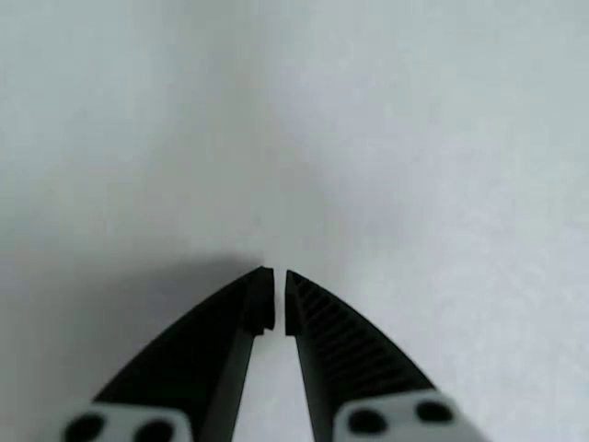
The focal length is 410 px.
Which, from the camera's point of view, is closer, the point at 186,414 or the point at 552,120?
the point at 186,414

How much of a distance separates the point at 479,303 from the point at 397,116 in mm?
80

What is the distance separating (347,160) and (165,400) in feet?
0.371

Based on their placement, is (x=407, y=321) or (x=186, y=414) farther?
(x=407, y=321)

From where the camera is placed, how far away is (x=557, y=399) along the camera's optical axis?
0.523 feet

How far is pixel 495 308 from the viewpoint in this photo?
162 millimetres

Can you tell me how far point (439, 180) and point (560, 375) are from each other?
8.8 cm

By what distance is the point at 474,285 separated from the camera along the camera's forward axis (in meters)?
0.162

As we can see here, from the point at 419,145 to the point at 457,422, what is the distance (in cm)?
11.7

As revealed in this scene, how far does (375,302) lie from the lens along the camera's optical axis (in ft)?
0.528

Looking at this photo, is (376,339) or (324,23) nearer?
(376,339)

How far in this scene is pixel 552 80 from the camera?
170mm

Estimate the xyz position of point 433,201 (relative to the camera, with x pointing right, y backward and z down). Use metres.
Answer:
(0.055, -0.165, -0.008)

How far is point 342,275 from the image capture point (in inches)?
6.34

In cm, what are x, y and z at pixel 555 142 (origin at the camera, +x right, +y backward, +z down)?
(10.5, -16.8, -3.2)

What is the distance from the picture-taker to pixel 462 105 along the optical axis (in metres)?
0.168

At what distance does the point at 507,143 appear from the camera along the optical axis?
0.167m

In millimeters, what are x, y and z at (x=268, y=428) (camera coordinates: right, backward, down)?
(-10, -155, 77)

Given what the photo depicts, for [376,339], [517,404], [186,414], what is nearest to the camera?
[186,414]

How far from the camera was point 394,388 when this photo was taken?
8.2 centimetres

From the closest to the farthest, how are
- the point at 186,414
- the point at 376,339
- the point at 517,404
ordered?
the point at 186,414
the point at 376,339
the point at 517,404

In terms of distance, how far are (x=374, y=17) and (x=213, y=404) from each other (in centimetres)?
15.8

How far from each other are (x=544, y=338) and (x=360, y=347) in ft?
0.344
